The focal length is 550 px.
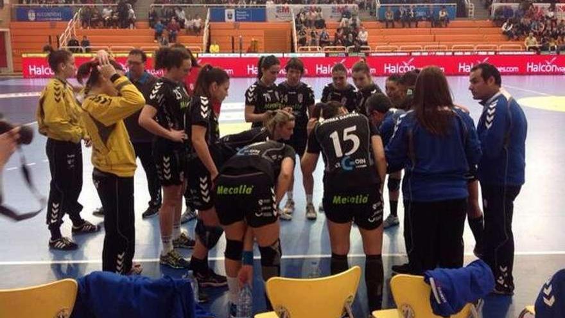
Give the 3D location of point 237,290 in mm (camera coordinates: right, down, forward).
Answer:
(-310, 915, 3840)

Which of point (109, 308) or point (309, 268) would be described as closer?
point (109, 308)

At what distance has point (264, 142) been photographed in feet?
12.6

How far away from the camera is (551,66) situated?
21609 millimetres

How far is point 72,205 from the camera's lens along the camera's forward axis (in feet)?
18.3

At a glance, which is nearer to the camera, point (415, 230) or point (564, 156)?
point (415, 230)

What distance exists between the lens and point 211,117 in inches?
168

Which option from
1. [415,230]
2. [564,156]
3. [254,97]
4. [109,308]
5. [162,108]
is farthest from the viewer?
[564,156]

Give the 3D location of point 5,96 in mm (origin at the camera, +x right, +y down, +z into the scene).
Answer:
(-7963, -1809, 15883)

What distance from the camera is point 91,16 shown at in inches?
1032

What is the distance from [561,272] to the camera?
2145 mm

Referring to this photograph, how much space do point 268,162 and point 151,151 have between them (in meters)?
2.75

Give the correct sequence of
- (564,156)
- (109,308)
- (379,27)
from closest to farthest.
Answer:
(109,308) < (564,156) < (379,27)

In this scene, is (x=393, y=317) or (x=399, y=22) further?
(x=399, y=22)

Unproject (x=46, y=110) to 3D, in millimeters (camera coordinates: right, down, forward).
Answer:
(-2130, -435, 4988)

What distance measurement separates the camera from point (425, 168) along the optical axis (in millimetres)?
3604

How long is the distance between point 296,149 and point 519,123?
272 cm

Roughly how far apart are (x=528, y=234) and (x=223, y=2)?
25.1 metres

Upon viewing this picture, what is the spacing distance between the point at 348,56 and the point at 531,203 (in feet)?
50.8

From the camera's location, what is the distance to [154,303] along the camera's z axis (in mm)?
2574

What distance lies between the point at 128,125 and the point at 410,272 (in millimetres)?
3546

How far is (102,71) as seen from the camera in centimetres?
384

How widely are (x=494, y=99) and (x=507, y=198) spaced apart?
746 millimetres
